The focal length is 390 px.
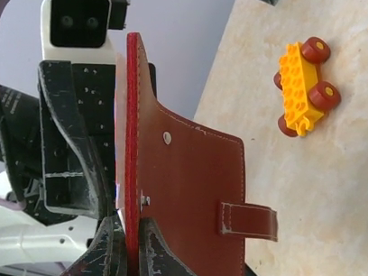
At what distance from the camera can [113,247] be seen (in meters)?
0.10

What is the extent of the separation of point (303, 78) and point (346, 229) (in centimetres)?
15.4

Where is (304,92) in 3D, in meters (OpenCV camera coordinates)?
(0.115, -0.043, 0.395)

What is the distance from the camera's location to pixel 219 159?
0.710 feet

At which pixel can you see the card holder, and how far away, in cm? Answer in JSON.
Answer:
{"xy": [194, 191], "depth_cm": 18.9}

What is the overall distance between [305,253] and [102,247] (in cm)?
29.8

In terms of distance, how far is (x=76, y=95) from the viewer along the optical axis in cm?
25.8

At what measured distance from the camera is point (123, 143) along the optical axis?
0.13 metres

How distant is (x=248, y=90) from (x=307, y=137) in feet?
0.59

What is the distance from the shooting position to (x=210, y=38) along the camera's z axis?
0.81 metres

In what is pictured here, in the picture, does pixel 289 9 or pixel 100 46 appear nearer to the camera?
pixel 100 46

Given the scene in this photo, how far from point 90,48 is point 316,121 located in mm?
227

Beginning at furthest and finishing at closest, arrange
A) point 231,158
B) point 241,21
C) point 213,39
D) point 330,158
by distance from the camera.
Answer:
point 213,39 → point 241,21 → point 330,158 → point 231,158

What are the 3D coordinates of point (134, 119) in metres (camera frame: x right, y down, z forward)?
(-0.017, -0.006, 0.127)

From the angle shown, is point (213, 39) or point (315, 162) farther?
point (213, 39)

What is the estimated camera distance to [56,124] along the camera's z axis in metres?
0.25

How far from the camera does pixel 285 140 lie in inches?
17.75

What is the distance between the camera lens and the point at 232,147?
0.23m
